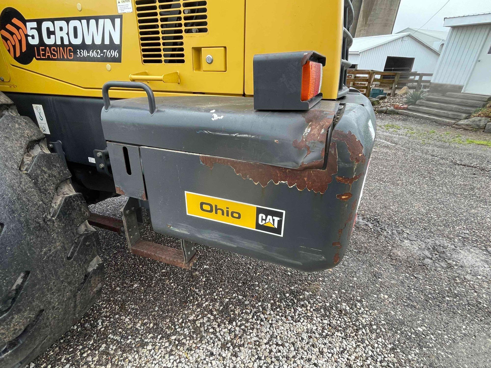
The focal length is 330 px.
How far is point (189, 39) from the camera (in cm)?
153.7
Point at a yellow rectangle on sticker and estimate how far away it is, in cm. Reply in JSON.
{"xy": [235, 213], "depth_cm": 135.7}
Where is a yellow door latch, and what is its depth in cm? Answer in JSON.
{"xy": [156, 78], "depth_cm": 158.4}
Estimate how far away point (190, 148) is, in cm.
132.3
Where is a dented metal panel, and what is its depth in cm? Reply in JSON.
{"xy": [224, 129], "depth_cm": 124.8}
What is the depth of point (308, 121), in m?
1.18
